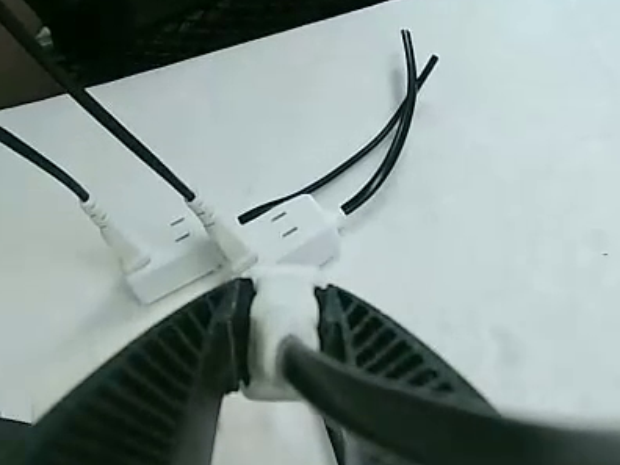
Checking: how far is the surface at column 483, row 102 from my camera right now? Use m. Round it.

0.33 m

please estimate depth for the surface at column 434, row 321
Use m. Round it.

0.27 m

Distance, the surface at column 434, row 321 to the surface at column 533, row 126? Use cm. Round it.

10 cm

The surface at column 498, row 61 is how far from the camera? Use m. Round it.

0.34 m

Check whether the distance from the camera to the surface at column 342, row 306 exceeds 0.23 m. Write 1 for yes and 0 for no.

0

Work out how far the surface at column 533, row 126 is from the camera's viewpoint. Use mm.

310 mm

